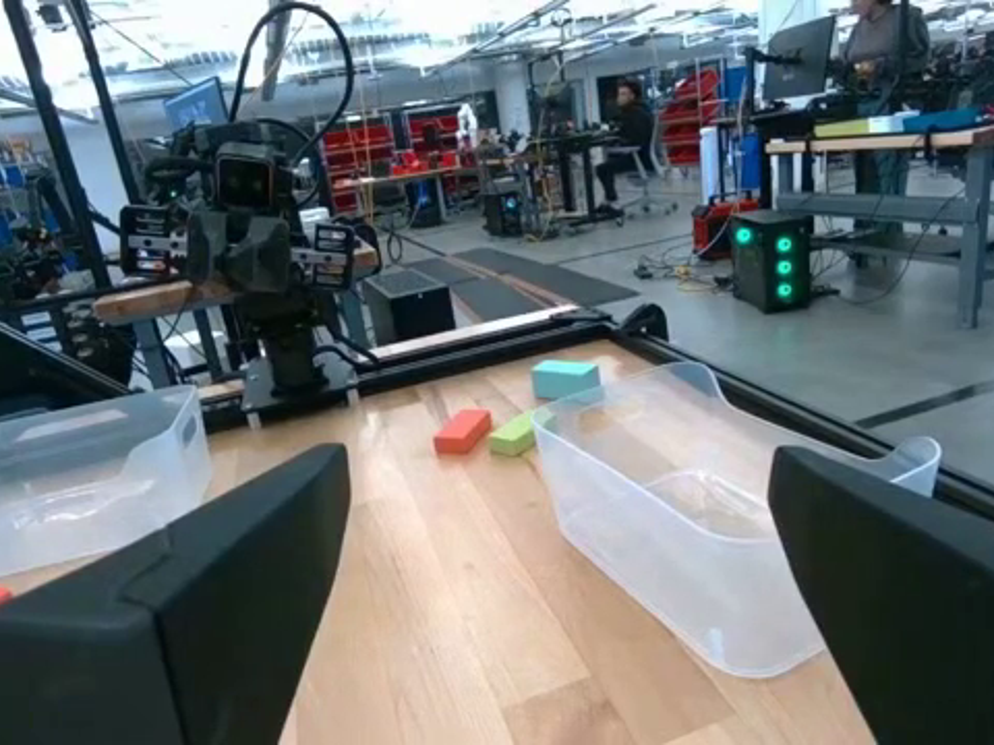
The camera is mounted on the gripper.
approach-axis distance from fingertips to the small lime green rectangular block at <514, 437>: 39.7 centimeters
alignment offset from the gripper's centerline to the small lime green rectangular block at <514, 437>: right: 0.8 centimeters; down: 19.3 centimeters
